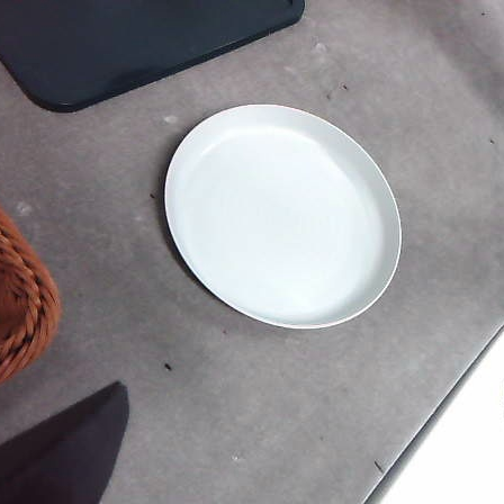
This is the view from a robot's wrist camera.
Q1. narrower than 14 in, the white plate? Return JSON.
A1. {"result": true}

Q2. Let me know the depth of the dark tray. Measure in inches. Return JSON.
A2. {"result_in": 15.6}

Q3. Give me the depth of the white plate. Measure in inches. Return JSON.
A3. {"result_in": 15.7}

